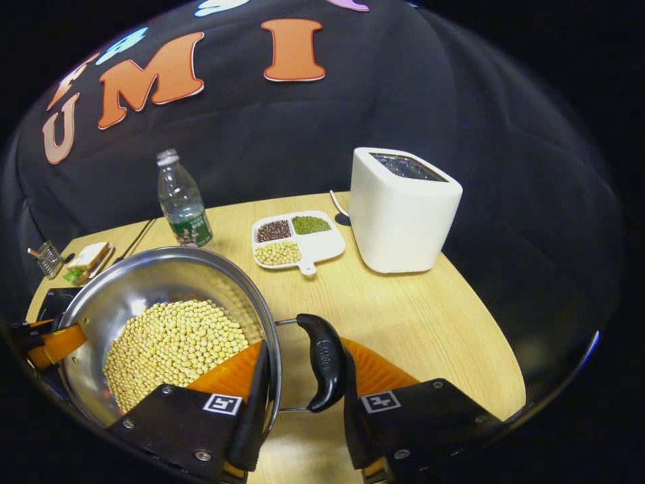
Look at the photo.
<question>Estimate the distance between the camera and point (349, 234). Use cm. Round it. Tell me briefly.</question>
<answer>39 centimeters.</answer>
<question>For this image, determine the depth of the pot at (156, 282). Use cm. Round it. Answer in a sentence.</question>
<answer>The depth is 19 centimeters.</answer>
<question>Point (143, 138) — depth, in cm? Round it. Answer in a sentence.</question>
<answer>I'd say 37 centimeters.</answer>
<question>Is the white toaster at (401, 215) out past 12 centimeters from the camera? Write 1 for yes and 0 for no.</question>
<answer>1</answer>
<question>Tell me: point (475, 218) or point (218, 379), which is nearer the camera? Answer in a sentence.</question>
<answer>That's point (218, 379).</answer>
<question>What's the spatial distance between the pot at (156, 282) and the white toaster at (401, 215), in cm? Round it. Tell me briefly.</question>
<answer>Looks like 30 centimeters.</answer>
